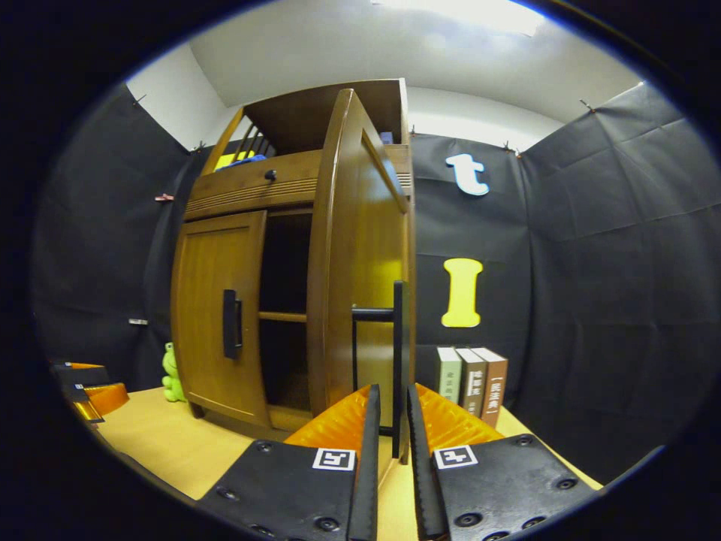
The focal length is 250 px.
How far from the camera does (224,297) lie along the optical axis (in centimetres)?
40.6

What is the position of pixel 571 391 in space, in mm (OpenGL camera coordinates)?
(813, -544, -552)

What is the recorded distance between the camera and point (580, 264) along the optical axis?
66.1 cm

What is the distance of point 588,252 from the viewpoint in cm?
62.2

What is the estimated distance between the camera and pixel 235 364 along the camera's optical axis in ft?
1.358

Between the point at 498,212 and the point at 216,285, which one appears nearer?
the point at 216,285

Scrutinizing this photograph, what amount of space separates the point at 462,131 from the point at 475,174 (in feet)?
1.942

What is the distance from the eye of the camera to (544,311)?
0.825 m

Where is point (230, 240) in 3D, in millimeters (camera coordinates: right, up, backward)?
(-280, 73, -461)

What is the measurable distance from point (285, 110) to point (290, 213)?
0.670 meters

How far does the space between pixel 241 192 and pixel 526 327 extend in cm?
123.5

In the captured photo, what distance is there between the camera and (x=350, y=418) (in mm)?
90

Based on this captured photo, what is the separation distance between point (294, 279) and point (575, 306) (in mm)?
1057

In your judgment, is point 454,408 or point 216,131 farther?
point 216,131

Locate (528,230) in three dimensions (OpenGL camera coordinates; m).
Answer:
(0.843, 0.241, -0.989)

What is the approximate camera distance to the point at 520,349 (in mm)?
882

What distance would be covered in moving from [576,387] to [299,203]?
45.47 inches

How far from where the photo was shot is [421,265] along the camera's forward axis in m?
1.002

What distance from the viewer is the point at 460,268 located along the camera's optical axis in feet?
3.215

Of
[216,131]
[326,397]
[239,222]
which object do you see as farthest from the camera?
[216,131]

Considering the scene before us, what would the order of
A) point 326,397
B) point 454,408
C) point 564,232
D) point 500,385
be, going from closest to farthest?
point 454,408 → point 326,397 → point 500,385 → point 564,232

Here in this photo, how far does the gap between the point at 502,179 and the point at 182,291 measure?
147.5 cm

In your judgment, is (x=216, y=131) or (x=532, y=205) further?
(x=216, y=131)
